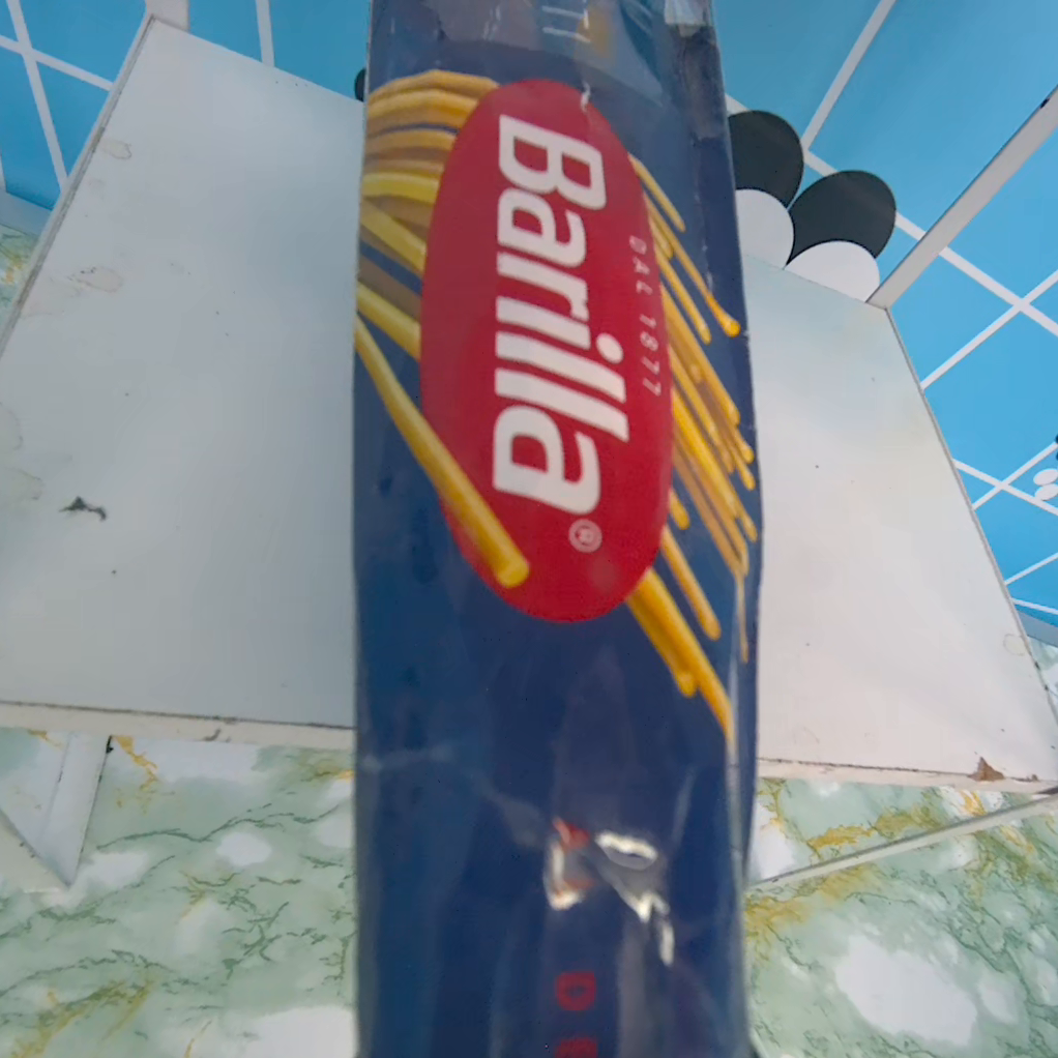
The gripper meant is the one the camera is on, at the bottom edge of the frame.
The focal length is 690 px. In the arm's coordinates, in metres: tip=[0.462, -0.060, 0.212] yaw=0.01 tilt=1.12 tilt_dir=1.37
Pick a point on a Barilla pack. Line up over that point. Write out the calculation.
Barilla pack: at (528, 990)
Spot straight below the gripper: (324, 1056)
Gap right in the image ≈ -0.020 m, after correcting for the viewing angle (in raw pixels, the point is right of the landing spot)
Gap up in the image ≈ -0.006 m, after correcting for the viewing angle (in raw pixels, the point is above the landing spot)
Image right, in the arm's axes = (cos(yaw), sin(yaw)) = (cos(0.01), sin(0.01)) = (1.000, 0.010)
Image up, in the arm's axes = (-sin(yaw), cos(yaw)) = (-0.010, 1.000)
Move = gap right × image right + gap up × image up = -0.020 × (1.000, 0.010) + (-0.006) × (-0.010, 1.000) = (-0.020, -0.006) m
Target = tip + move = (0.462, -0.060) + (-0.020, -0.006) = (0.442, -0.066) m
Length of the move = √((-0.020)² + (-0.006)²) = 0.021 m
Lined up before moving (within 0.02 m)? 0.021 ≥ 0.02, so no
